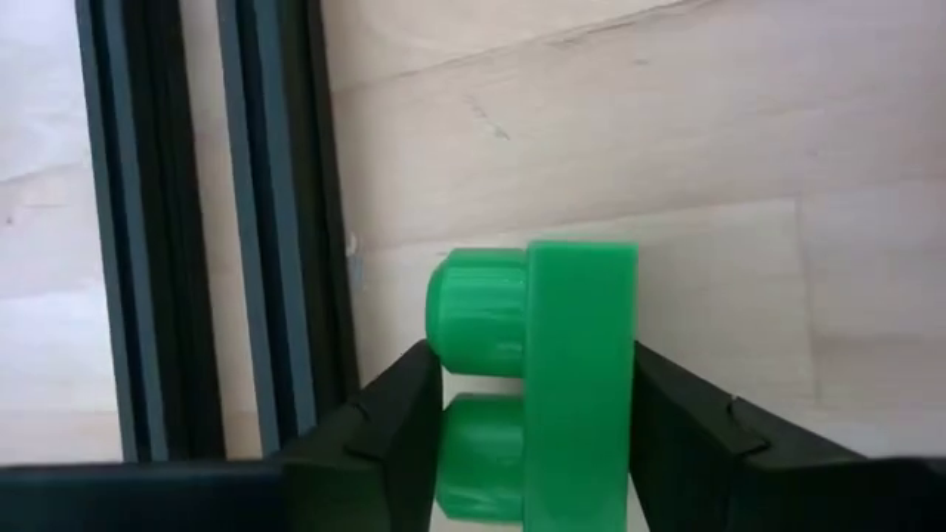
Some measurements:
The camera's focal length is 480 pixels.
Q: Moving left or right — which one takes the gripper away from the black frame rail near (x=283, y=222)? Format: JSON
A: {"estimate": "right"}
Q: Is the black frame rail near (x=283, y=222) down or up from the green brick near (x=550, y=371) as it appears in the image? Format: JSON
A: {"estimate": "up"}
Q: To get to the black frame rail near (x=283, y=222) in this view, which way must the green brick near (x=550, y=371) slide, left or right? Format: JSON
A: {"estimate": "left"}
Q: After the gripper moves 0.9 cm in its pointing direction, are the fingertips beyond the point level with the black frame rail near (x=283, y=222)? Format: JSON
A: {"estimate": false}
